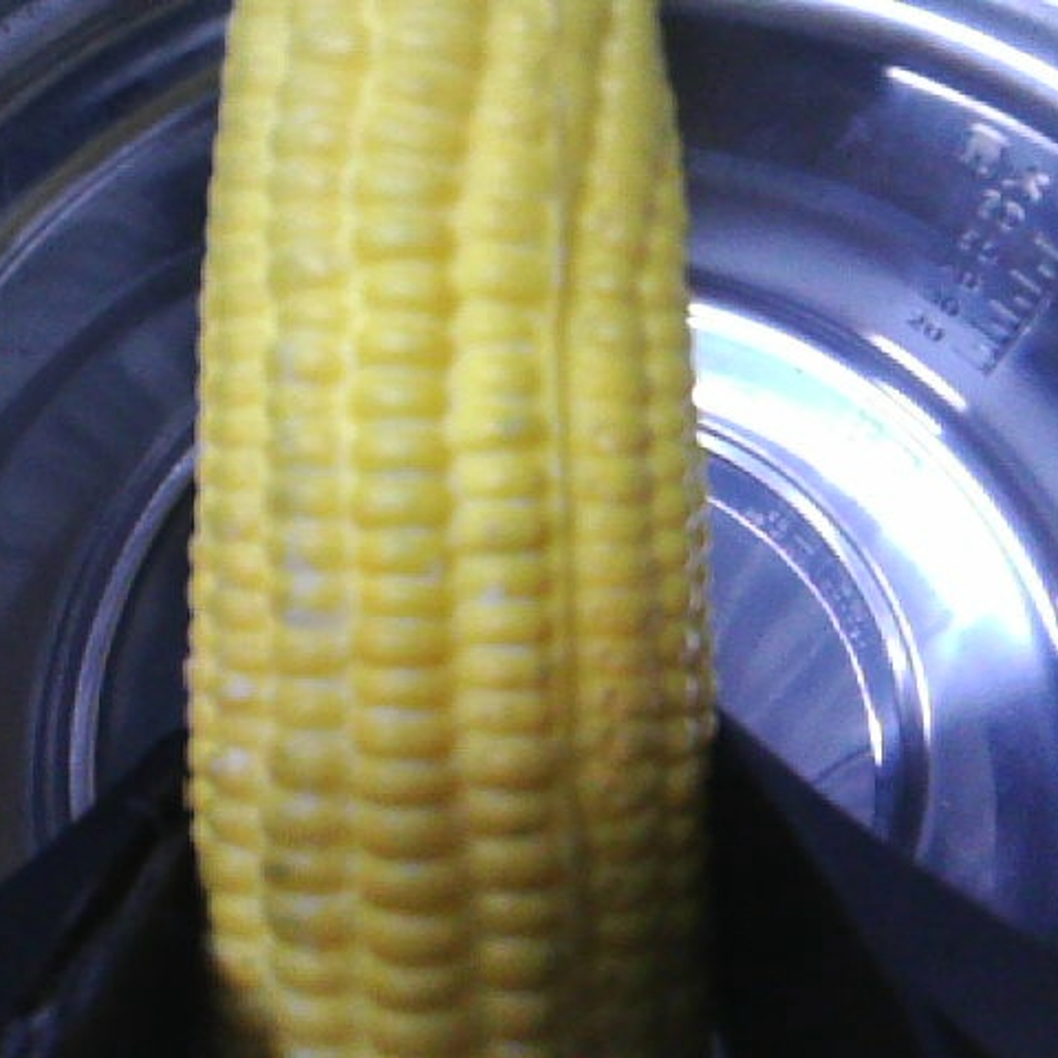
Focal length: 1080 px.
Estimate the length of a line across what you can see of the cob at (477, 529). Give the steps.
Actual size ≈ 4.1 cm
Endpoints: (195, 529), (702, 529)
Size in pixels = 702 - 195 = 507 px
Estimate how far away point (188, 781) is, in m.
0.090
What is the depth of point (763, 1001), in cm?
6.9
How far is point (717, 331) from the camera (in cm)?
22.0
